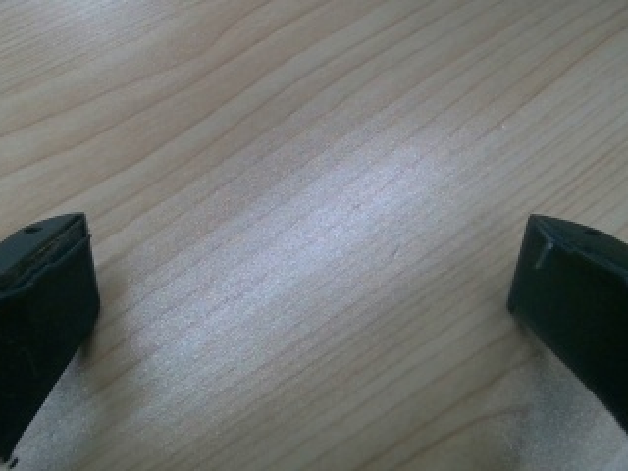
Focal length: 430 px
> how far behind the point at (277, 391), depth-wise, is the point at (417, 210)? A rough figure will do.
Approximately 20 millimetres
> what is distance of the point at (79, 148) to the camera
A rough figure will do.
Approximately 107 millimetres
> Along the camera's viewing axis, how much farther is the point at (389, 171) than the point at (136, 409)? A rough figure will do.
Approximately 29 millimetres
